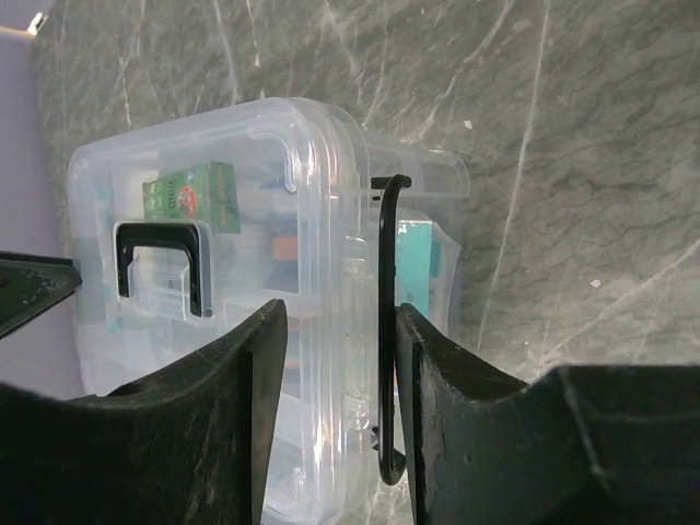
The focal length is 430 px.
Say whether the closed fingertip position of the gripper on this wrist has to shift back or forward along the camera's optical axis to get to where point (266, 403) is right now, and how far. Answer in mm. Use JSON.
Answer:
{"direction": "back", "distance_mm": 28}

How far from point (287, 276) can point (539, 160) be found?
0.482 ft

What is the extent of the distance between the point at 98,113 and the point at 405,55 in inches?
17.53

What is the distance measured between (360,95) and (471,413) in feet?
0.859

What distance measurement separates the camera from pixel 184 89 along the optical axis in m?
0.410

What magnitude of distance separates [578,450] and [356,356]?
0.114m

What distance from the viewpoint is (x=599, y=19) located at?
198 millimetres

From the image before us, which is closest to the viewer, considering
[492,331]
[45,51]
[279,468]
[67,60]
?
[279,468]

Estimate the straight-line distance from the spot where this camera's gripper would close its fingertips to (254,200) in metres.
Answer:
0.055

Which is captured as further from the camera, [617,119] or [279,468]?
[617,119]

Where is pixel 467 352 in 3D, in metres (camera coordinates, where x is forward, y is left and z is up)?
(0.097, -0.025, -0.021)

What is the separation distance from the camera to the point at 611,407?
3.3cm

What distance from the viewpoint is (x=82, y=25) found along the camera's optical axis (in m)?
0.536

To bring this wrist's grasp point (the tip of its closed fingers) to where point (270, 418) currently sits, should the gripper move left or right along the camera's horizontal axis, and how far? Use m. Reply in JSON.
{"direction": "left", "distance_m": 0.023}

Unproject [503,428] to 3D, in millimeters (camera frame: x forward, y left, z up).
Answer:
(47, -16, -18)

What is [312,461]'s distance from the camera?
150 millimetres

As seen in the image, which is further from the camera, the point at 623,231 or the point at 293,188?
the point at 623,231

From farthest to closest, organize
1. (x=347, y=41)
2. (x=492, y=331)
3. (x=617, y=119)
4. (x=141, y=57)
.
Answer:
1. (x=141, y=57)
2. (x=347, y=41)
3. (x=492, y=331)
4. (x=617, y=119)

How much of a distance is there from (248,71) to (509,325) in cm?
28.2

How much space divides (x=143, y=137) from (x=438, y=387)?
19.8 cm

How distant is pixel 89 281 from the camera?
0.857 ft

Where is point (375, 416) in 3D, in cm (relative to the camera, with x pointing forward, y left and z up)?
(15.4, -0.6, -5.6)

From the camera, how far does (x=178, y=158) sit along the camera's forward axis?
193 mm

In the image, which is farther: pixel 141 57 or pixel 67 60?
pixel 67 60

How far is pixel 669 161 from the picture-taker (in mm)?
187

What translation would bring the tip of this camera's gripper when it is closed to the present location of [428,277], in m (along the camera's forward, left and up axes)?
(0.070, -0.039, 0.008)

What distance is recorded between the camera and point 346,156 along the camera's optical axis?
5.65 inches
